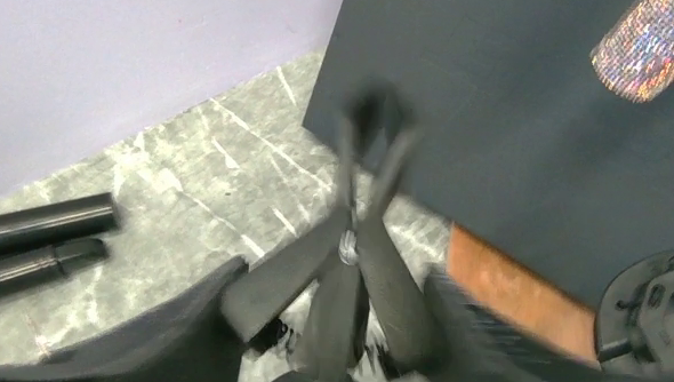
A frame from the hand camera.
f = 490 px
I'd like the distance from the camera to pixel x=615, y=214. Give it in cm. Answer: 38.7 centimeters
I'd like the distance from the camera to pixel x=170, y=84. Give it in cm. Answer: 51.8 centimeters
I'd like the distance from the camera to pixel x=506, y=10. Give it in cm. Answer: 38.6 centimeters
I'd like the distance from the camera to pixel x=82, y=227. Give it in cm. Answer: 43.4 centimeters
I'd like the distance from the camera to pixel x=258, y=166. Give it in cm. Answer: 51.5 centimeters
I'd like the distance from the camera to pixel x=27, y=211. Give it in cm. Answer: 42.4 centimeters
